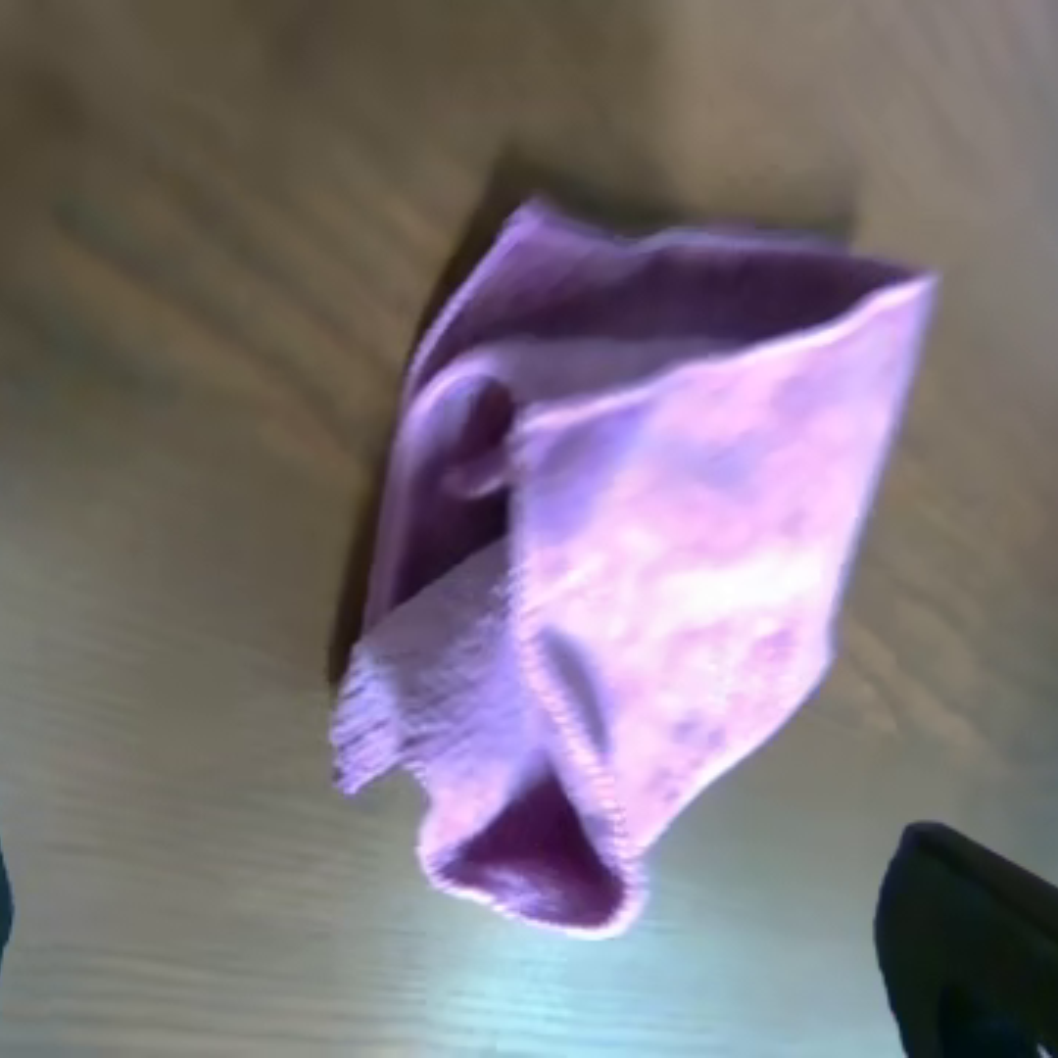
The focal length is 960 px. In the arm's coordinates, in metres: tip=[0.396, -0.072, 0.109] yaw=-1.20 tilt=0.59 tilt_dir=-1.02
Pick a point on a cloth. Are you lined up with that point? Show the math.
Cloth: at (665, 559)
Going straight down, the gripper lands at: (93, 521)
Error right in the picture ≈ 0.104 m
Error up in the picture ≈ -0.011 m
Picture right, in the arm's axes = (cos(yaw), sin(yaw)) = (cos(-1.20), sin(-1.20)) = (0.362, -0.932)
Picture up, in the arm's axes = (-sin(yaw), cos(yaw)) = (0.932, 0.362)
Move = error right * picture right + error up * picture up = 0.104 * (0.362, -0.932) + (-0.011) * (0.932, 0.362) = (0.027, -0.101) m
Target = tip + move = (0.396, -0.072) + (0.027, -0.101) = (0.423, -0.173) m
Distance to move = sqrt(0.027^2 + (-0.101)^2) = 0.105 m
Lined up (within 0.02 m)? 0.105 >= 0.02, so no
